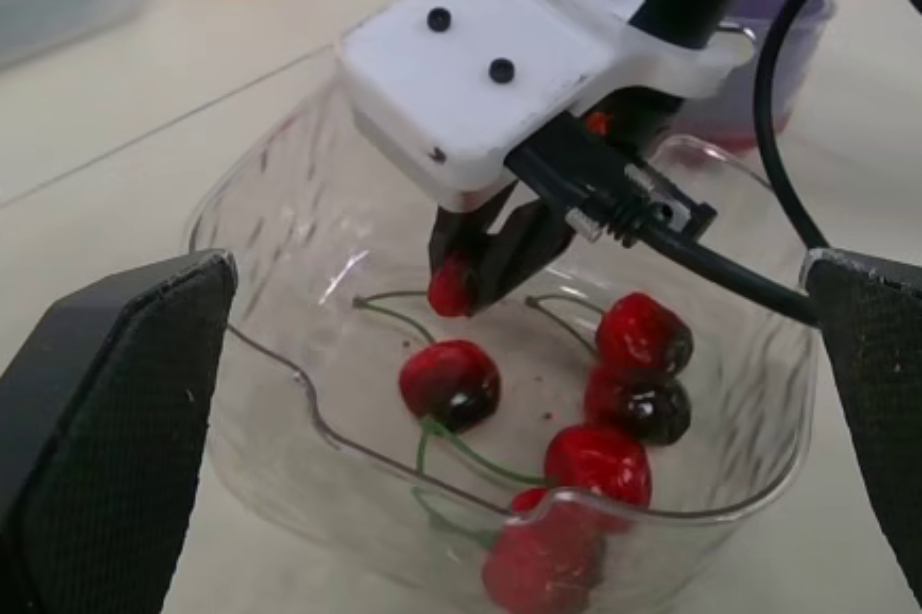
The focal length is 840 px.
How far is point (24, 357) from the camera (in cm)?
6.9
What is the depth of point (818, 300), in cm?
10.1
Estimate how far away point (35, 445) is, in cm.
6.0
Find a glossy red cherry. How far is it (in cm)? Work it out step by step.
Location: (451, 379)
Opposite edges: (408, 408), (494, 365)
Size in the image = sqrt((494 - 408)**2 + (408 - 365)**2) = 96 px
Real size ~ 2.9 cm
Distance = focal length * real size / size in the image = 840 * 2.9 / 96 = 25.4 cm
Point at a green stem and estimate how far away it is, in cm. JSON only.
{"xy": [362, 304], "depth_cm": 29.4}
